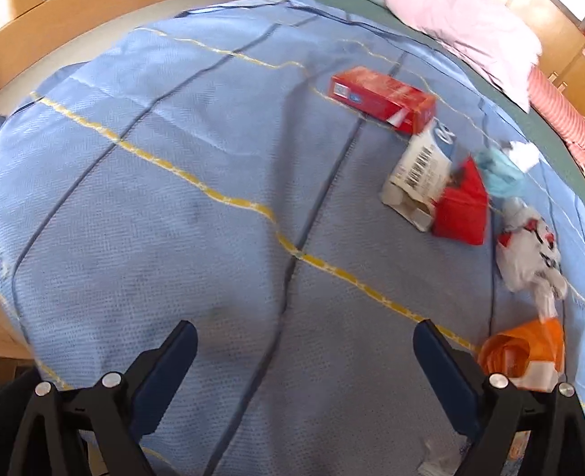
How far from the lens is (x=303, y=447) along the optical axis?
0.111 meters

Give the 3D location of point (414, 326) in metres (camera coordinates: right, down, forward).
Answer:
(0.075, 0.054, 0.154)

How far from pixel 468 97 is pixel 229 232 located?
45.3cm

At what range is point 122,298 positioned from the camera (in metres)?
0.122

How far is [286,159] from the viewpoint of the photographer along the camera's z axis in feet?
0.608

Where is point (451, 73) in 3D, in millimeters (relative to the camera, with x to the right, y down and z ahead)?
(288, -308, 383)

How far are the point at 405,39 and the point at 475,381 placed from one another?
21.64 inches

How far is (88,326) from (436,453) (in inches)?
8.61

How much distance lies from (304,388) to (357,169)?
0.152m

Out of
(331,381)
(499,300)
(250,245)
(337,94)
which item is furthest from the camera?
(337,94)

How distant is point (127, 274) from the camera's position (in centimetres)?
12.8

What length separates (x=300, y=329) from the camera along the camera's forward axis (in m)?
0.139

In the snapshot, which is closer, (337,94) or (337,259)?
(337,259)

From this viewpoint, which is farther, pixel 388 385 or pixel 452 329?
pixel 452 329

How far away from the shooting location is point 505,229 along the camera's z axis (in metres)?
0.208

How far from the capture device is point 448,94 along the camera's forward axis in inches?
12.83

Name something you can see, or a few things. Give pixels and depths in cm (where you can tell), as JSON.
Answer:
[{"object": "pink pillow", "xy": [464, 24]}, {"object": "blue quilted bedspread", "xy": [180, 209], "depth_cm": 15.1}]

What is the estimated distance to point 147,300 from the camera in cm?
12.6
